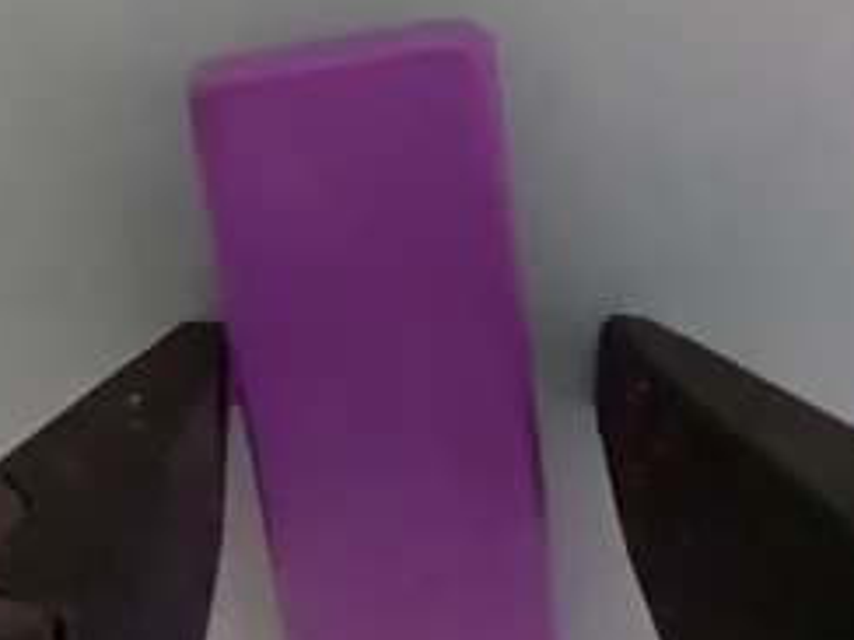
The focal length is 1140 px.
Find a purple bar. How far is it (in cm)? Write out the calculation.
Position in the image: (348, 127)
Opposite edges: (253, 440), (531, 406)
Apparent size = sqrt((531 - 253)**2 + (440 - 406)**2) = 280 px
Actual size ~ 2.4 cm
Depth = focal length * actual size / apparent size = 1140 * 2.4 / 280 = 9.8 cm
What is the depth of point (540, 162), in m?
0.106
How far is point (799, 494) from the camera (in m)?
0.069
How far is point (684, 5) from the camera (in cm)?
10.2
